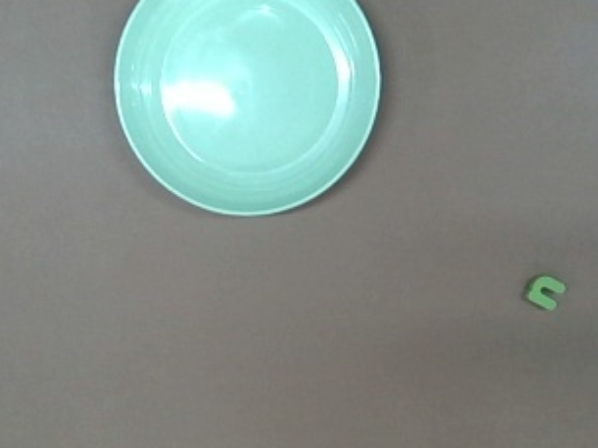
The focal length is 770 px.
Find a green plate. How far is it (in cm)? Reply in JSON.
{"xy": [248, 71], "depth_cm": 58.9}
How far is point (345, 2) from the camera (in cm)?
56.1
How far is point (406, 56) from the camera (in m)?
0.585
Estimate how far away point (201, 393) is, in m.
0.624
